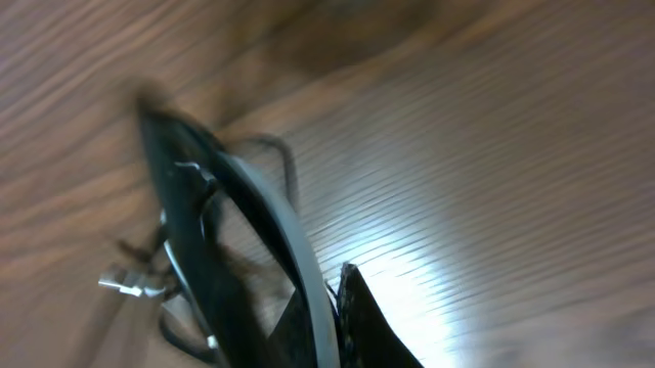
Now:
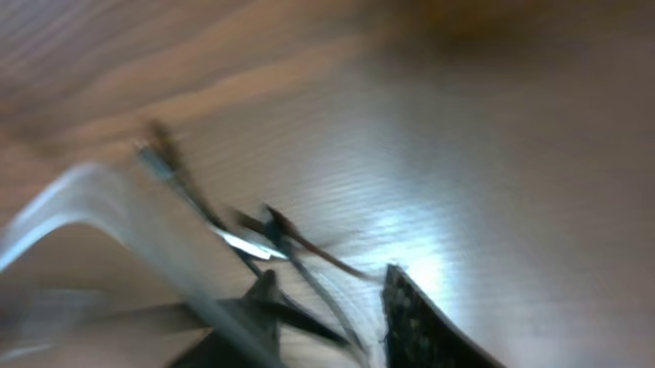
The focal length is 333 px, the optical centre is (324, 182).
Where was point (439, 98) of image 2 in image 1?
[451, 108]
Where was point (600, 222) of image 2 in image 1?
[599, 194]
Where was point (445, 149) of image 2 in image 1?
[462, 152]
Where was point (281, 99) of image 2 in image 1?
[303, 128]
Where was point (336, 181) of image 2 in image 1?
[363, 199]
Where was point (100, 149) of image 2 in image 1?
[99, 209]
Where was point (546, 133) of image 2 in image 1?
[543, 125]
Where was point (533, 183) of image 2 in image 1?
[540, 170]
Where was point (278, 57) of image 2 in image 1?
[298, 89]
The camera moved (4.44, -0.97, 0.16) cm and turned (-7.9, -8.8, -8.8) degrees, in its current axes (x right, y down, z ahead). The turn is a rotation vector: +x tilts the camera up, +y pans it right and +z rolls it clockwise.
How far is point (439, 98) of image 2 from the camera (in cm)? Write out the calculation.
In image 1: (451, 108)
Lens distortion: small
Corrected for the turn = (451, 108) rotated by (7.9, 8.8, 8.8) degrees = (535, 77)
Shift in x = 535 - 439 = 96 px
Pixels from centre = 535 - 324 = 211 px
Depth = (focal length · move right - pixels from centre · move ahead) / shift = (333 · 4.44 - 211 · 0.16) / 96 = (1478.52 - 33.76) / 96 = 1444.76 / 96 = 15.0 cm
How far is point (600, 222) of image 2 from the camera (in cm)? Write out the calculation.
In image 1: (599, 194)
Lens distortion: small
Corrected for the turn = (599, 194) rotated by (7.9, 8.8, 8.8) degrees = (694, 199)
Shift in x = 694 - 600 = 94 px
Pixels from centre = 694 - 324 = 370 px
Depth = (focal length · move right - pixels from centre · move ahead) / shift = (333 · 4.44 - 370 · 0.16) / 94 = (1478.52 - 59.2) / 94 = 1419.32 / 94 = 15.1 cm
